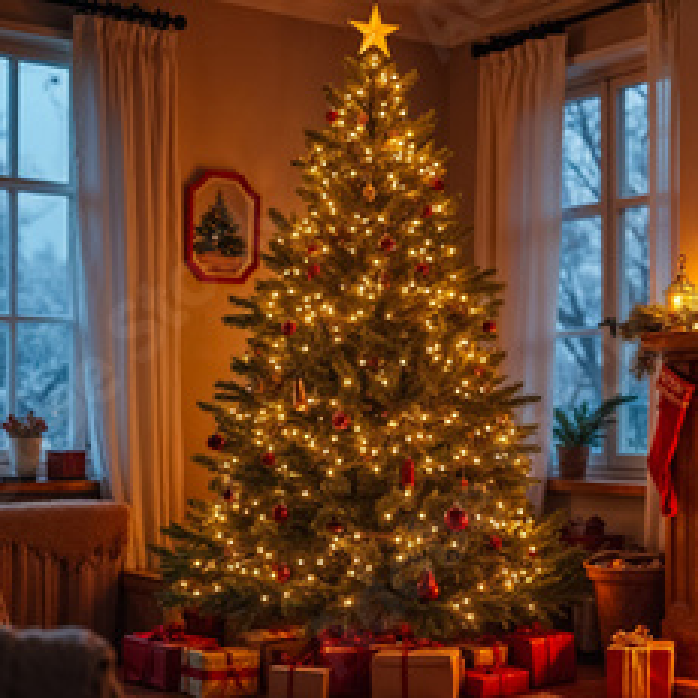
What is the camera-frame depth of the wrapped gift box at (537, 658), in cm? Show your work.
Edges: (508, 656), (576, 656)
True size across the view ≈ 25.6 cm
Size in pixels = 576 - 508 = 68 px
Focal length ≈ 1400 px
Depth = focal length × true size / size in pixels = 1400 × 25.6 / 68 = 527.1 cm
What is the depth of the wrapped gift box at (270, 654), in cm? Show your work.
Edges: (238, 640), (308, 640)
True size across the view ≈ 26.1 cm
Size in pixels = 308 - 238 = 70 px
Depth = focal length × true size / size in pixels = 1400 × 26.1 / 70 = 522.0 cm
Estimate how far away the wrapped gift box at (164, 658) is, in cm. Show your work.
Edges: (122, 676), (218, 643)
True size across the view ≈ 37.7 cm
Size in pixels = √((218 - 122)² + (676 - 643)²) = 102 px
Depth = focal length × true size / size in pixels = 1400 × 37.7 / 102 = 517.5 cm
